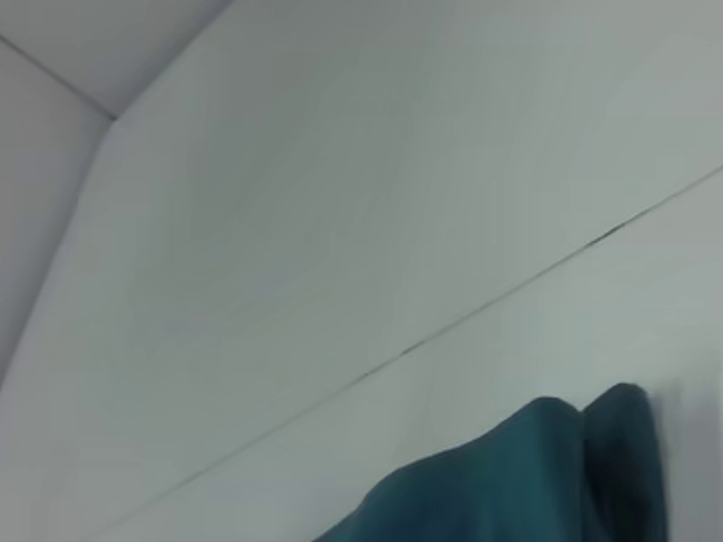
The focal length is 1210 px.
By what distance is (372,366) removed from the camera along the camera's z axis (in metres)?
0.556

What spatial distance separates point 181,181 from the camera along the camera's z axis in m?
0.966

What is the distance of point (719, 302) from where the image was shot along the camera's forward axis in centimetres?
39.6

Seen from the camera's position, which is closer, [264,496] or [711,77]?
[711,77]

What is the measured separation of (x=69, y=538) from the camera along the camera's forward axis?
745 mm

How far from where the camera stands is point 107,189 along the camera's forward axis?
114.9cm

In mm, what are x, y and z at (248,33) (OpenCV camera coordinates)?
(-96, -200, 1042)

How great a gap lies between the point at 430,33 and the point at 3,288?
0.581 m

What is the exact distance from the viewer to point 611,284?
1.467 feet

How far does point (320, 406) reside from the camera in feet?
1.885

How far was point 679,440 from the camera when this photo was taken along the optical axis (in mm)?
374

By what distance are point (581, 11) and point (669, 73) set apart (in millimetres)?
102

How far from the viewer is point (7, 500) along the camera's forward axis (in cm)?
88.7

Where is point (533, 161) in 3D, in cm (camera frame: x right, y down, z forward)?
(7.6, -4.8, 54.2)

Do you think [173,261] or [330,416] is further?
[173,261]

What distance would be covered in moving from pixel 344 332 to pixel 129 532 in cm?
18.5

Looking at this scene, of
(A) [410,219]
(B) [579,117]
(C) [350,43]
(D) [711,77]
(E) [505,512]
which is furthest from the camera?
(C) [350,43]

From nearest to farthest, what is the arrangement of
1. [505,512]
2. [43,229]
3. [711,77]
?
[505,512] → [711,77] → [43,229]

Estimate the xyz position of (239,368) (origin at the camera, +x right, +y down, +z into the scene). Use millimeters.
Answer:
(-68, 54, 675)

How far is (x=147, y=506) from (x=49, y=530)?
0.458 ft

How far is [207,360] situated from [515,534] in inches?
15.69

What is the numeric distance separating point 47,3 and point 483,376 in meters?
0.828

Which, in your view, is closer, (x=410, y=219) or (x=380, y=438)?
(x=380, y=438)
